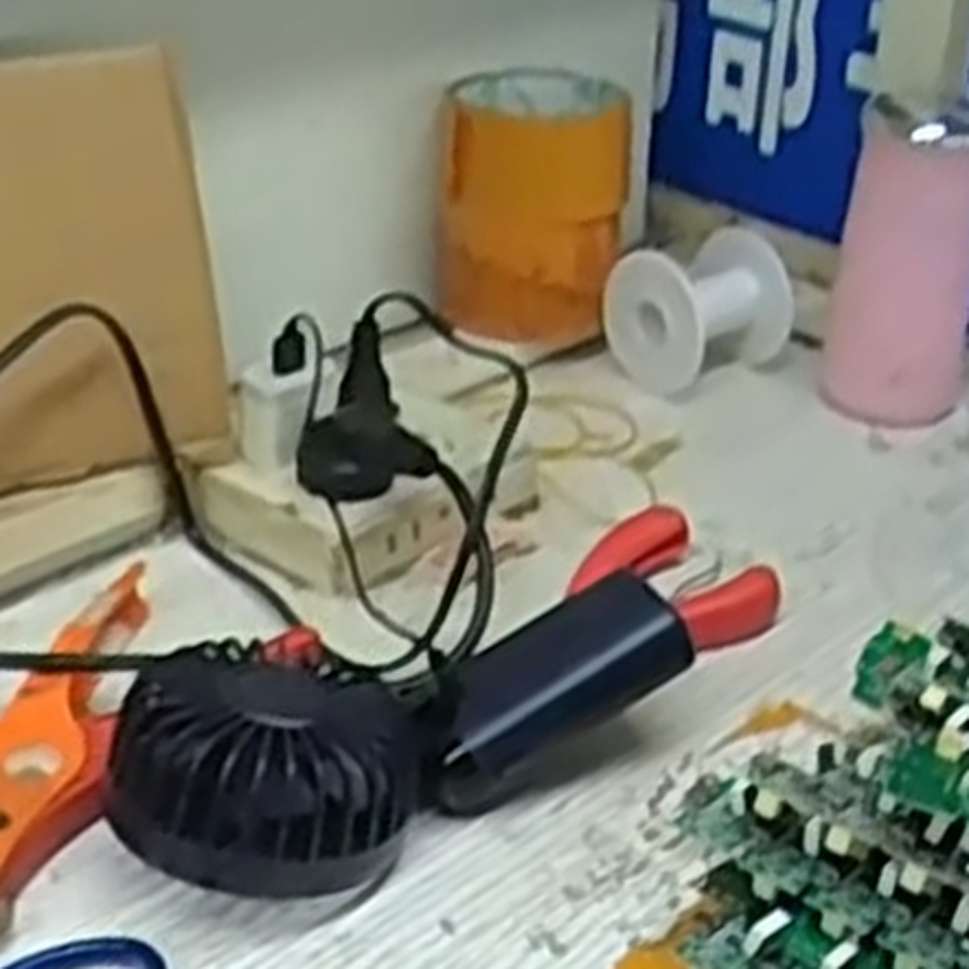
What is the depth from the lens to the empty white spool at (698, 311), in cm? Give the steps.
Edge pixels: (605, 340), (790, 279)
True size across the view ≈ 9.2 cm
Apparent size = sqrt((790 - 605)^2 + (340 - 279)^2) = 195 px
Focal length ≈ 1710 px
Depth = focal length * true size / apparent size = 1710 * 9.2 / 195 = 80.7 cm
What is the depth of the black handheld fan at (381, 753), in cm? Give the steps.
Edge pixels: (108, 764), (691, 663)
True size across the view ≈ 18.3 cm
Apparent size = sqrt((691 - 108)^2 + (764 - 663)^2) = 592 px
Depth = focal length * true size / apparent size = 1710 * 18.3 / 592 = 52.9 cm
